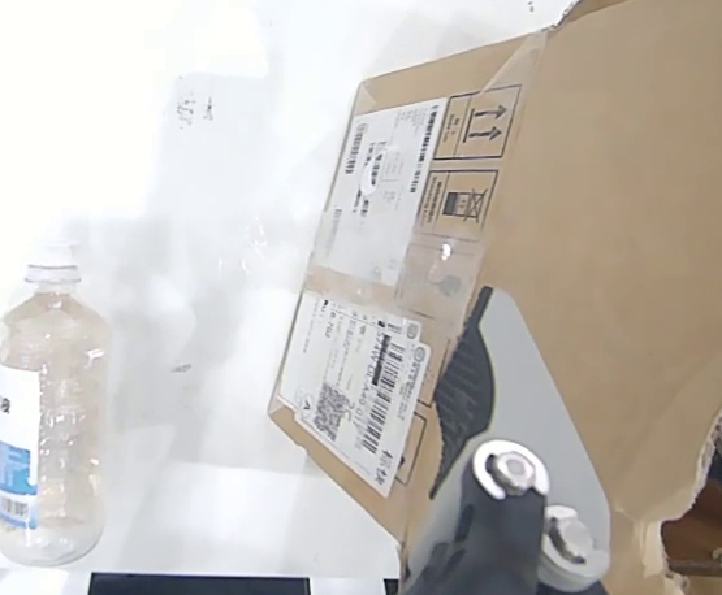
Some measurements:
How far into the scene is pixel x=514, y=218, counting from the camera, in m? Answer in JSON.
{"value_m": 0.271}
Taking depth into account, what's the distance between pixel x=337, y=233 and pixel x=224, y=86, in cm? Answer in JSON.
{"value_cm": 11.8}
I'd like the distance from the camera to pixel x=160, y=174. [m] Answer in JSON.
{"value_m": 0.369}
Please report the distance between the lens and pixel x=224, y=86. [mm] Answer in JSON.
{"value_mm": 380}
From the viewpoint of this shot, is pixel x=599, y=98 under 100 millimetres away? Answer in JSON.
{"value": false}
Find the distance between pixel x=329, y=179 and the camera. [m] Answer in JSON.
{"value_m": 0.429}
